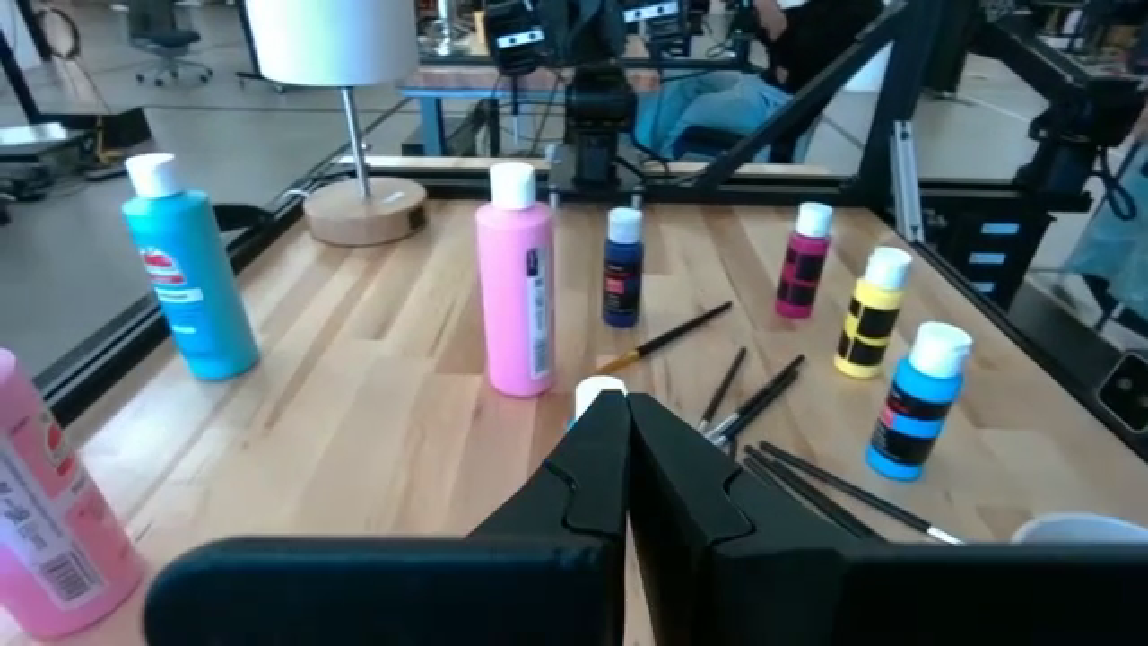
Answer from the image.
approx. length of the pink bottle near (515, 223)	16.3 cm
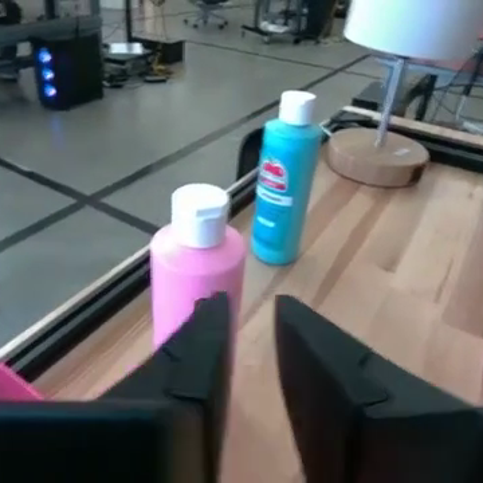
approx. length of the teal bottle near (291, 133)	16.1 cm
